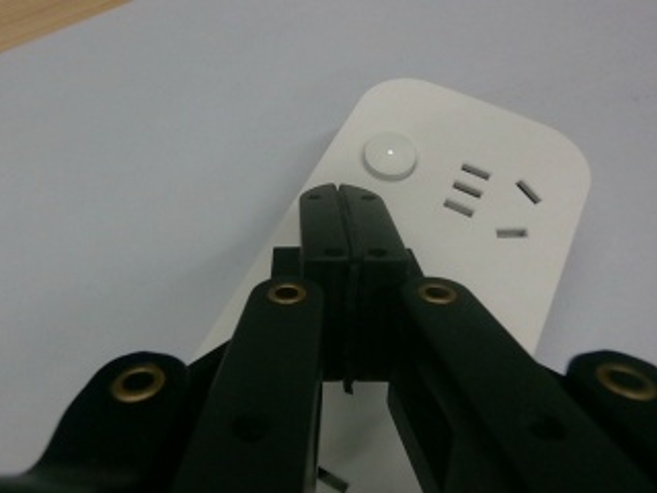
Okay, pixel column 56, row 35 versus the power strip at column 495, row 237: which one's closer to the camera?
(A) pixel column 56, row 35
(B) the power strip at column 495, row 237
B
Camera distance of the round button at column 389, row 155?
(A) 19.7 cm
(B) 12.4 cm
B
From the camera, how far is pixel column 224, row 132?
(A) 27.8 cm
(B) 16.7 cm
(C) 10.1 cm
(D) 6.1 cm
B
